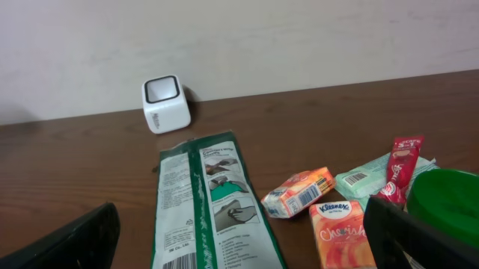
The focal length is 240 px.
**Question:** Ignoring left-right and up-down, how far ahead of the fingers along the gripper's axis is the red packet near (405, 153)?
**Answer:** 189 mm

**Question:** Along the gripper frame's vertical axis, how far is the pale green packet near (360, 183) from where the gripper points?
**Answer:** 103 mm down

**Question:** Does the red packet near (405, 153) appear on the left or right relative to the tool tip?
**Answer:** right

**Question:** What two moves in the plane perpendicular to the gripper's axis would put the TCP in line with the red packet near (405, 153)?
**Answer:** 205 mm to the right / 74 mm down

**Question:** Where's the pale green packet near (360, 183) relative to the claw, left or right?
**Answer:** right

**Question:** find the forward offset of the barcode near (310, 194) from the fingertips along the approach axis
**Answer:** 139 mm

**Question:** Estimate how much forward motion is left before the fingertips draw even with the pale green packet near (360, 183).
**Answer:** 167 mm

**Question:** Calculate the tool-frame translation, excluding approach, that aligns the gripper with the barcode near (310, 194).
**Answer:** 78 mm to the right / 97 mm down

